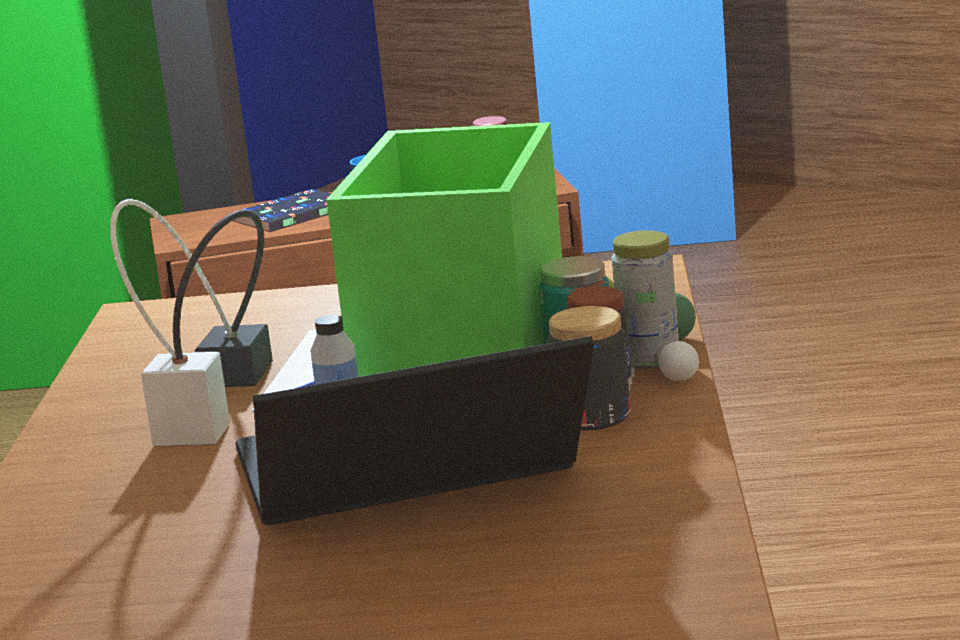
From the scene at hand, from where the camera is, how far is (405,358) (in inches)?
85.29

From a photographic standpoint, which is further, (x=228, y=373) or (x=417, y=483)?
(x=228, y=373)

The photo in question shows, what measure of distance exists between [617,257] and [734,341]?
2317mm

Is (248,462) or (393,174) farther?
(393,174)

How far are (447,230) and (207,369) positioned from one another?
0.964ft

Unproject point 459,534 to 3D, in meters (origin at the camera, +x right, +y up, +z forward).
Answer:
(-0.019, -0.197, 1.811)

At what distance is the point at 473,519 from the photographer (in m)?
1.839

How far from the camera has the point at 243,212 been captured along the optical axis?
2.126m

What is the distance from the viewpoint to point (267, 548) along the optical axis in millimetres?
1823

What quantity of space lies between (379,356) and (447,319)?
9.0 centimetres

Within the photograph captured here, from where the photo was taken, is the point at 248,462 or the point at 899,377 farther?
the point at 899,377

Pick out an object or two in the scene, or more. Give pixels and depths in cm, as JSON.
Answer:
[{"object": "jar", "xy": [646, 293], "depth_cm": 212.8}, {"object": "laptop", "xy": [416, 431], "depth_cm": 181.2}]

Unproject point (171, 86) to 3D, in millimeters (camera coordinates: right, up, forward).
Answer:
(-625, 473, 4000)

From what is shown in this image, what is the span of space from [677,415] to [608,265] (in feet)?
1.749

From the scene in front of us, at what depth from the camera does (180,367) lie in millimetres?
2066

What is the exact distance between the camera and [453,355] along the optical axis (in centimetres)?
215.5

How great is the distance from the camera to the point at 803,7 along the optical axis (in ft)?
17.611

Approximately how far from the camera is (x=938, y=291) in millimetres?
4598
